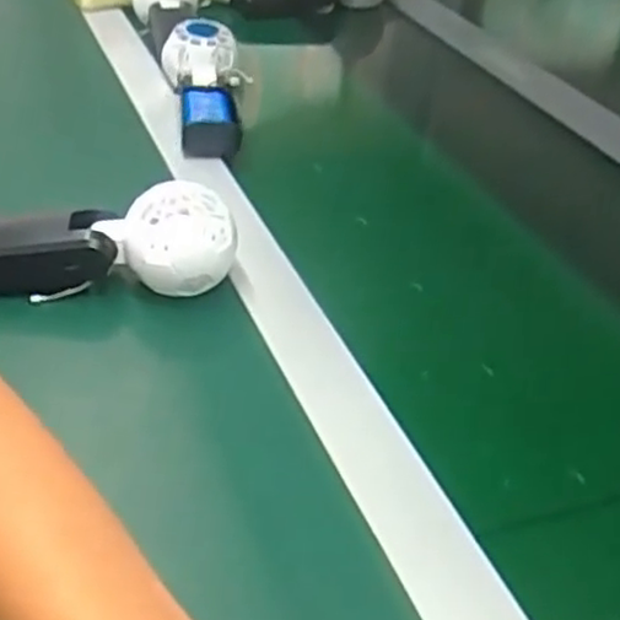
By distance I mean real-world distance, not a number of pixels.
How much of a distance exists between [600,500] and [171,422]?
0.21 m

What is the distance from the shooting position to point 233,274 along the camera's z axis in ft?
1.59

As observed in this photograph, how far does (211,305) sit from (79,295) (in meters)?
0.07

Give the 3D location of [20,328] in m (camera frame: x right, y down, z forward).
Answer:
(-0.159, 0.010, 0.454)

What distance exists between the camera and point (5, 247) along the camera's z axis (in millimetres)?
445

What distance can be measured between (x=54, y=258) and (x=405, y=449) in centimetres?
21.3

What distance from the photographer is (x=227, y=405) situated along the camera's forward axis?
16.54 inches

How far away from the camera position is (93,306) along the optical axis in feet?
1.55

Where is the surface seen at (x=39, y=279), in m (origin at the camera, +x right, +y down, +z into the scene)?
(-0.149, -0.017, 0.458)

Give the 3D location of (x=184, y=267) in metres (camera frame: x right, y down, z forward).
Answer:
(-0.067, -0.023, 0.447)

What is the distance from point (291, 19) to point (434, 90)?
0.571 ft

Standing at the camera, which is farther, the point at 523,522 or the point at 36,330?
the point at 36,330

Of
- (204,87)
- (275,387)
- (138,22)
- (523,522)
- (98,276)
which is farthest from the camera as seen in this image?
(138,22)

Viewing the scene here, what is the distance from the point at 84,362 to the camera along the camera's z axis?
442mm

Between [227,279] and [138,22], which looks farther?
[138,22]

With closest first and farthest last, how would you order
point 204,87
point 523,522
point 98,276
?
point 523,522
point 98,276
point 204,87

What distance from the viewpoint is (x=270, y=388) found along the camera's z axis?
422 mm

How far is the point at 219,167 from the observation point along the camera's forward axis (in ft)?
1.95

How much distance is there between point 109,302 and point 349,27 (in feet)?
1.89

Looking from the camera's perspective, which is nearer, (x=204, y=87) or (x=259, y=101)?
(x=204, y=87)

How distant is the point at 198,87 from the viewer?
64.8 cm

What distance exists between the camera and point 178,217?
18.16 inches

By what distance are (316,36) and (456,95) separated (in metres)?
0.16
